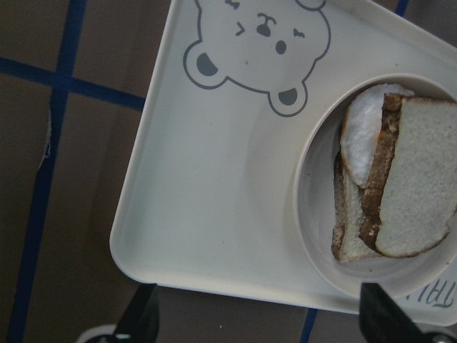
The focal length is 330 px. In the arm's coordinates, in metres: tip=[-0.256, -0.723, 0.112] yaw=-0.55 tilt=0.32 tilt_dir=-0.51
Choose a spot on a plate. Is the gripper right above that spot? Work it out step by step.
Plate: pixel (400, 276)
Where the gripper would land: (204, 233)
Error right in the picture ≈ 0.200 m
Error up in the picture ≈ -0.068 m
Picture right, in the arm's axes = (cos(yaw), sin(yaw)) = (cos(-0.55), sin(-0.55)) = (0.853, -0.523)
Picture up, in the arm's axes = (-sin(yaw), cos(yaw)) = (0.523, 0.853)
Move = error right × picture right + error up × picture up = 0.200 × (0.853, -0.523) + (-0.068) × (0.523, 0.853) = (0.135, -0.163) m
New position = tip + move = (-0.256, -0.723) + (0.135, -0.163) = (-0.121, -0.886) m
Distance to move = √(0.135² + (-0.163)²) = 0.212 m
Lined up (within 0.02 m)? 0.212 ≥ 0.02, so no
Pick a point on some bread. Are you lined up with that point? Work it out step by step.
Bread: pixel (410, 192)
Where the gripper would land: (204, 233)
Error right in the picture ≈ 0.159 m
Error up in the picture ≈ 0.028 m
Picture right, in the arm's axes = (cos(yaw), sin(yaw)) = (cos(-0.55), sin(-0.55)) = (0.853, -0.523)
Picture up, in the arm's axes = (-sin(yaw), cos(yaw)) = (0.523, 0.853)
Move = error right × picture right + error up × picture up = 0.159 × (0.853, -0.523) + 0.028 × (0.523, 0.853) = (0.150, -0.059) m
New position = tip + move = (-0.256, -0.723) + (0.150, -0.059) = (-0.106, -0.782) m
Distance to move = √(0.150² + (-0.059)²) = 0.161 m
Lined up (within 0.02 m)? 0.161 ≥ 0.02, so no
